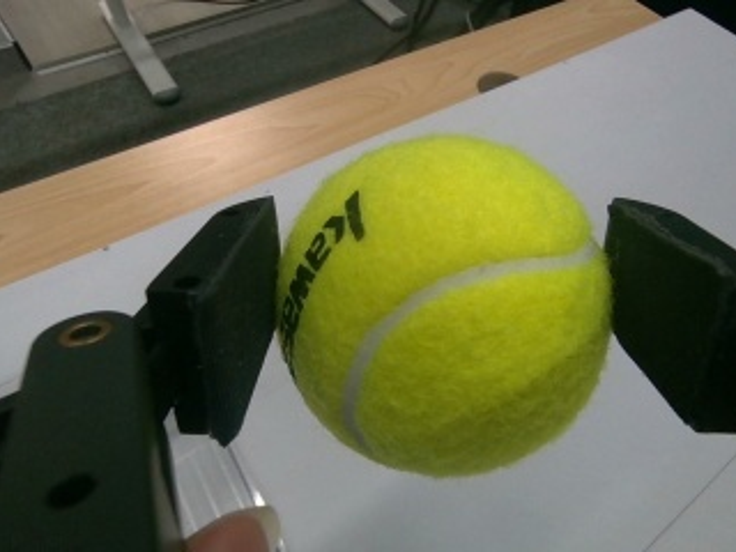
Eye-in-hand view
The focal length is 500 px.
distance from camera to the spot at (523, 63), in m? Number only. 0.477
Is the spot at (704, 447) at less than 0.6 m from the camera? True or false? true
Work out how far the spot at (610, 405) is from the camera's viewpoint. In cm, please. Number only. 25.9
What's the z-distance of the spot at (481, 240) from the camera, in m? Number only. 0.067
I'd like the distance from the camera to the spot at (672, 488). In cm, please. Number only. 23.6
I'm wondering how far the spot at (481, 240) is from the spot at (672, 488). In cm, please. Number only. 24.4
